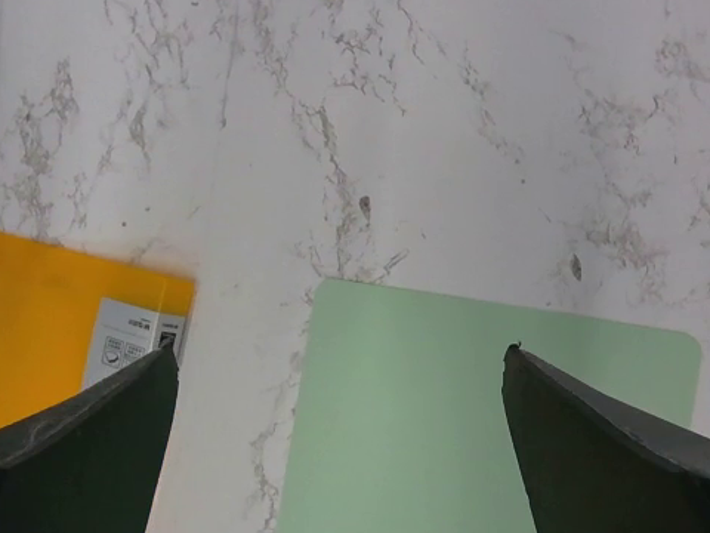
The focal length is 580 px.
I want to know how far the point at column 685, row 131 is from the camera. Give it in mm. 309
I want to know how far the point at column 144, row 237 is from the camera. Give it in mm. 415
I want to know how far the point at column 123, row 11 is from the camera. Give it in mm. 439
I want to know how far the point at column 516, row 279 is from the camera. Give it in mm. 329
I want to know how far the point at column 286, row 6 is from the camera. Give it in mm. 394
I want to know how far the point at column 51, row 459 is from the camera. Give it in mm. 85
